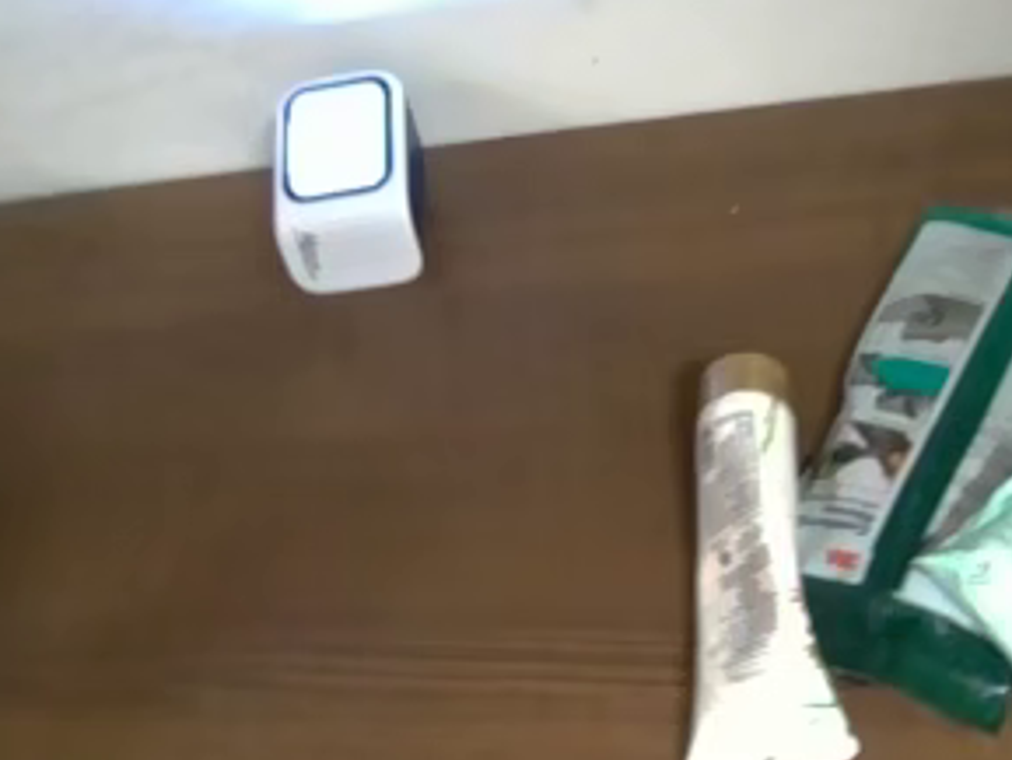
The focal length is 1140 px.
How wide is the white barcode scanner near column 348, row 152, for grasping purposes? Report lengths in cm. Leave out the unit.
9.5

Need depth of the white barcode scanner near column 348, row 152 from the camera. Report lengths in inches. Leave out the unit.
28.7

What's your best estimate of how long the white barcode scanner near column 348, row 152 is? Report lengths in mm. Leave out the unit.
140

